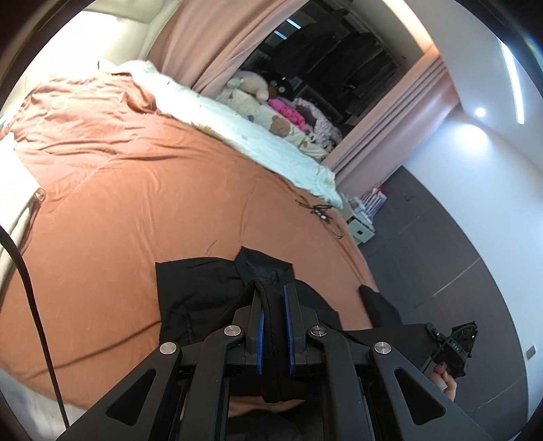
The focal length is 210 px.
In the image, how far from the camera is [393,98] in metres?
1.298

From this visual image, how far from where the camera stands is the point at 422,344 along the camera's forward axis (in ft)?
0.573

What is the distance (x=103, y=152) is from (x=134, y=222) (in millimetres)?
283

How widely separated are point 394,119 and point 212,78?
1551mm

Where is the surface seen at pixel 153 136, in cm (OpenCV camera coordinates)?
(-44.8, -35.7, 61.7)

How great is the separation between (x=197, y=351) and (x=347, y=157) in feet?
6.322

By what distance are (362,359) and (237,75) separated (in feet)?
5.699

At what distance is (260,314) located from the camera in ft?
0.295

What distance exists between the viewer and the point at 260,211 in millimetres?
747

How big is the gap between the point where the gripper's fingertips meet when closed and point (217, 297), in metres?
0.300

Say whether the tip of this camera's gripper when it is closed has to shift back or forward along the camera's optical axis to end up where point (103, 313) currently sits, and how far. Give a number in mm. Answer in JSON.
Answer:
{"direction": "forward", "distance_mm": 98}

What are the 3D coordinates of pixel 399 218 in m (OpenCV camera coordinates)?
(1.211, -0.144, 1.755)

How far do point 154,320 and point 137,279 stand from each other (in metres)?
0.082

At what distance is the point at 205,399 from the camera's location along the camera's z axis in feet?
0.138

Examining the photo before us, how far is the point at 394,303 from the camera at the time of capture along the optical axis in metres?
1.579

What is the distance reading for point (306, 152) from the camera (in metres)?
1.765

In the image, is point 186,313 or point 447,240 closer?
point 186,313

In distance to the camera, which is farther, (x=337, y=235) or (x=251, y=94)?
(x=251, y=94)

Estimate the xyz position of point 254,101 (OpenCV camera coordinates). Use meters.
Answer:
(-0.160, -1.029, 1.400)

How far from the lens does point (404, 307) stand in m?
1.478

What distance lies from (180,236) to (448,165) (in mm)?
2216

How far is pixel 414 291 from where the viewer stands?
145.2cm

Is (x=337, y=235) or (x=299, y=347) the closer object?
(x=299, y=347)

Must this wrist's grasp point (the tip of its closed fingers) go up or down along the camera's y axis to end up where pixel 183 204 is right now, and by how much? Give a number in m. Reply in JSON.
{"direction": "up", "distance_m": 0.112}

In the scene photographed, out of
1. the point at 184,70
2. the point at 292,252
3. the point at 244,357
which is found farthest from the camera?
the point at 184,70

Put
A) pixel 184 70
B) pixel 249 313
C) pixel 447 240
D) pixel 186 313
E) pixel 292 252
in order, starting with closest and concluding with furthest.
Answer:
1. pixel 249 313
2. pixel 186 313
3. pixel 292 252
4. pixel 184 70
5. pixel 447 240

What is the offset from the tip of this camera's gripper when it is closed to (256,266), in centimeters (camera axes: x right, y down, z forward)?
(-4.7, 5.3, 40.7)
